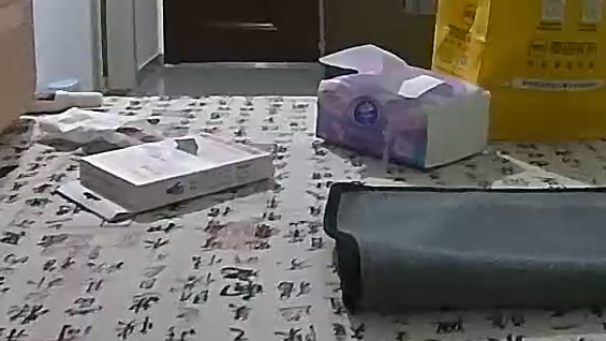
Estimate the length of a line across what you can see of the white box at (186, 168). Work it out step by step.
True size ≈ 15.2 cm
Edges: (86, 189), (270, 151)
Size in the image = √((270 - 86)² + (189 - 151)²) = 188 px
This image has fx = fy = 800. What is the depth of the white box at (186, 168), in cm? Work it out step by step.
Depth = focal length × true size / size in the image = 800 × 15.2 / 188 = 64.7 cm
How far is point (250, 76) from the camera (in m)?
4.491
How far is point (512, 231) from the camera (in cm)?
51.4
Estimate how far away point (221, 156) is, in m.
0.626
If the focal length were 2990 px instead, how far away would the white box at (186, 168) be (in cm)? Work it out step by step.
Depth = focal length × true size / size in the image = 2990 × 15.2 / 188 = 241.7 cm
